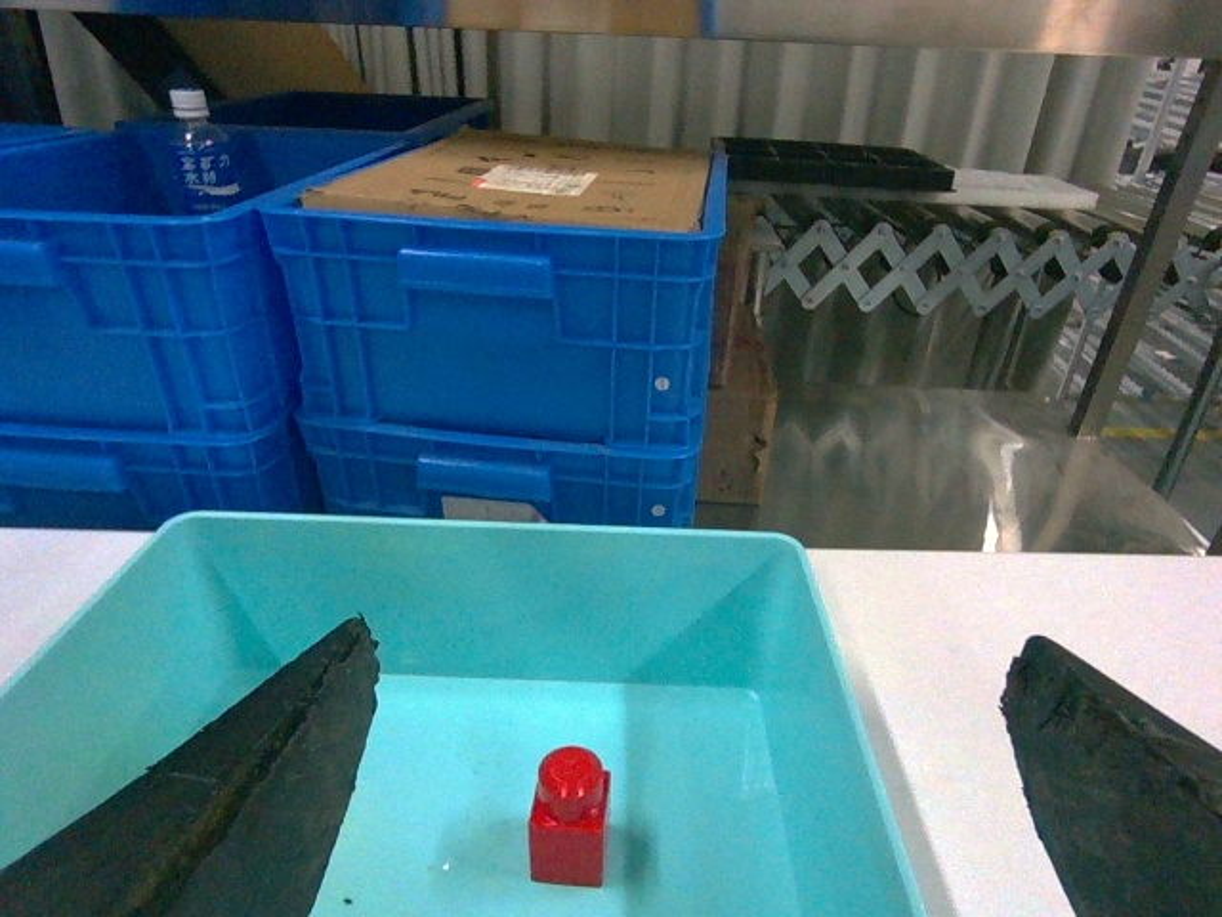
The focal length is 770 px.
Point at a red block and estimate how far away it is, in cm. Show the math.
Position in the image: (568, 818)
Opposite edges: (532, 813), (606, 818)
Span in the image = sqrt((606 - 532)^2 + (818 - 813)^2) = 74 px
Actual span ≈ 3.0 cm
Depth = focal length * actual span / span in the image = 770 * 3.0 / 74 = 31.2 cm
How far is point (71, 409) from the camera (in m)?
0.559
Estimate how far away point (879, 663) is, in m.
0.448
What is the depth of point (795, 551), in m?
0.371
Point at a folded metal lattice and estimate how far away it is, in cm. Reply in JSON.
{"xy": [917, 258], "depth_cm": 140.6}
